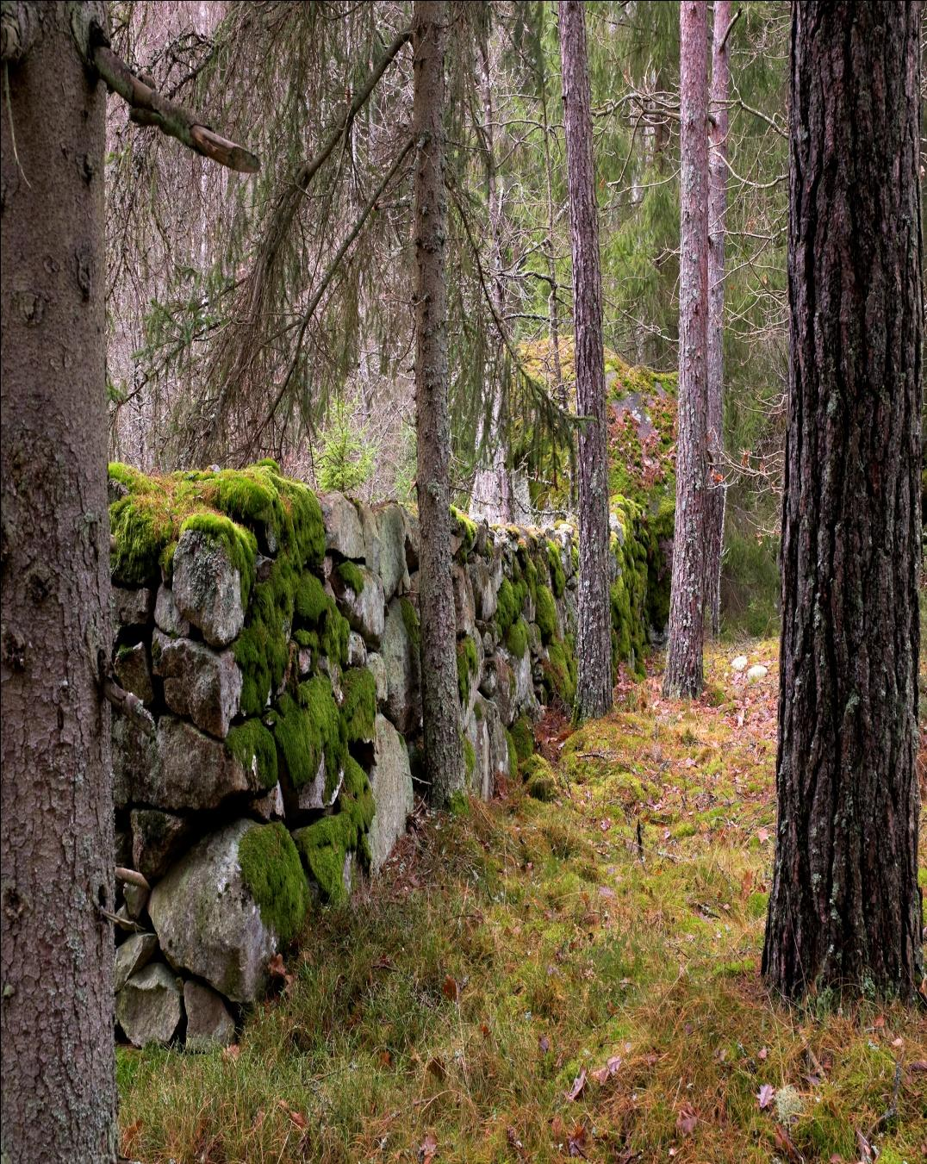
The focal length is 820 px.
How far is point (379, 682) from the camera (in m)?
4.98
